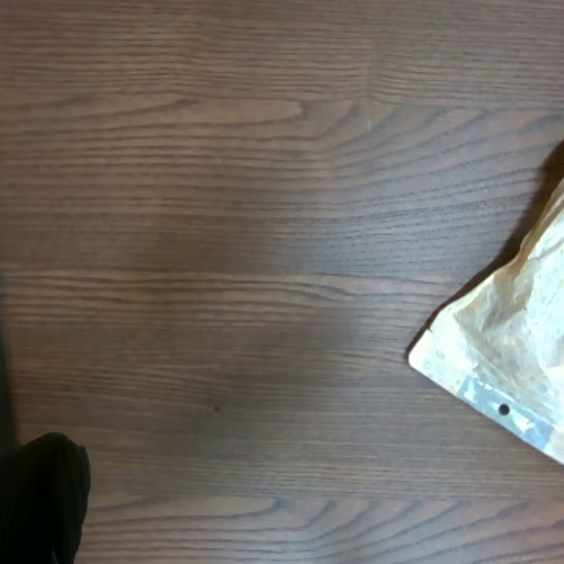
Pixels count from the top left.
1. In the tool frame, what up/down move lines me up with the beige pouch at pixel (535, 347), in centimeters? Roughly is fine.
down: 11
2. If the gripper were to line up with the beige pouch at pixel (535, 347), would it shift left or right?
right
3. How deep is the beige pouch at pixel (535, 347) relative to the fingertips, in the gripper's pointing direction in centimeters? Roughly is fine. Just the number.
21
